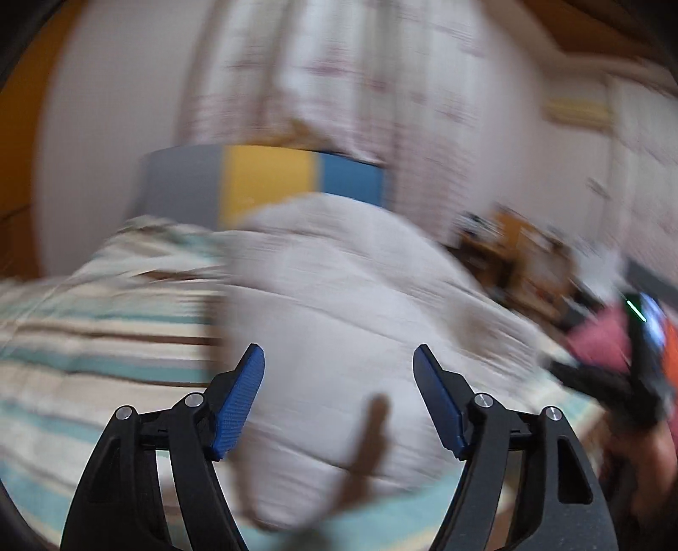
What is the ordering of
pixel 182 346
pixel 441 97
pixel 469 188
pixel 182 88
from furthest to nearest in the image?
pixel 469 188 > pixel 441 97 > pixel 182 88 > pixel 182 346

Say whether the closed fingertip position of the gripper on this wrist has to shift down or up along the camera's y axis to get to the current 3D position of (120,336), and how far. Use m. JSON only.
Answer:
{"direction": "down", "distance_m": 0.039}

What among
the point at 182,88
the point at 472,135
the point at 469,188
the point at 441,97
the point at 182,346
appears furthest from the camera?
the point at 469,188

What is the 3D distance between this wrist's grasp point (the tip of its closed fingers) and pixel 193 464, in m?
0.092

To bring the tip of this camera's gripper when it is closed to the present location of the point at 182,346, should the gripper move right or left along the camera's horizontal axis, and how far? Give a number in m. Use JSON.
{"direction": "left", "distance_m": 0.207}

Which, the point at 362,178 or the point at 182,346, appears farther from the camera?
the point at 362,178

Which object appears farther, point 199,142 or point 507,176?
point 507,176

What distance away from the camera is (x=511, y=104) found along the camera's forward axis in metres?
1.608

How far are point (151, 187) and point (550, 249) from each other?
9.885ft

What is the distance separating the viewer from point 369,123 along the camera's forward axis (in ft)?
3.805

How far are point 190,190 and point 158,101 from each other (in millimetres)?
636

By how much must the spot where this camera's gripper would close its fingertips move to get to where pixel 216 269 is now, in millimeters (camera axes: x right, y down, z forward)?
(-292, -68, 439)

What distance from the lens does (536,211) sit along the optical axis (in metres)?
2.290

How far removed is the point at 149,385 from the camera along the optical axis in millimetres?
187

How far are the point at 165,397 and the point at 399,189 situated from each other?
1381 millimetres

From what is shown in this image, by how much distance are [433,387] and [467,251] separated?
1802 mm

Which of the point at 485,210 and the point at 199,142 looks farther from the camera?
the point at 485,210

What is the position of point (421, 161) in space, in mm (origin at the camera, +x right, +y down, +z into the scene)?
(461, -693, 1320)

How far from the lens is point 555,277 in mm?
1376

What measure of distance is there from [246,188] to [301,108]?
1.509ft

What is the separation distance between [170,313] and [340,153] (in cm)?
109.1

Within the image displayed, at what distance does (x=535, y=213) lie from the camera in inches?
90.21

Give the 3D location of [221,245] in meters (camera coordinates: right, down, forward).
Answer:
(-0.430, -0.138, 0.876)

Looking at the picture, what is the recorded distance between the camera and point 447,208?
153.9 cm

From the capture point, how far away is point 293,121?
1018 millimetres

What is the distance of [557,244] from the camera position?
200.3 centimetres

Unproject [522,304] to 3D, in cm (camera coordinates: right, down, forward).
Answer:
(114.5, 13.2, 135.7)
